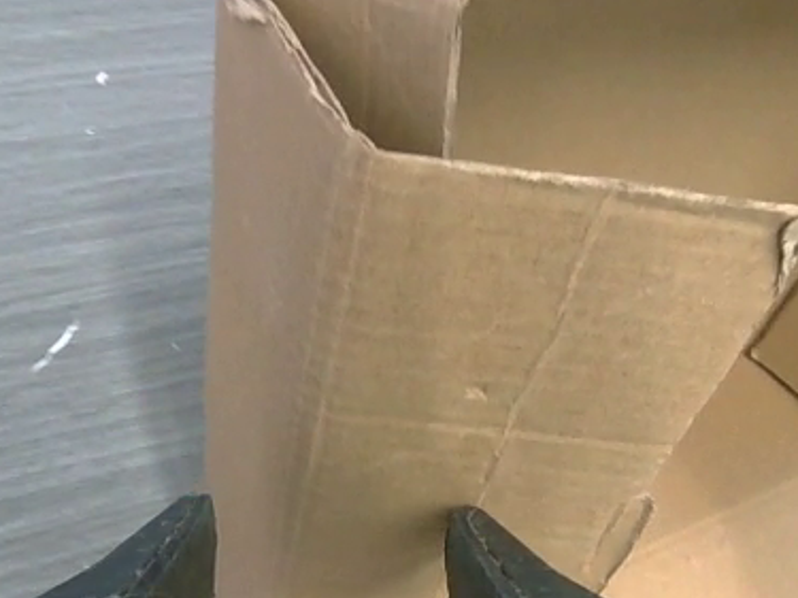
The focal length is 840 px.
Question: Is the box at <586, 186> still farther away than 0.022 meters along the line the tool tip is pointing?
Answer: no

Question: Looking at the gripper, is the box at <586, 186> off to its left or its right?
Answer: right

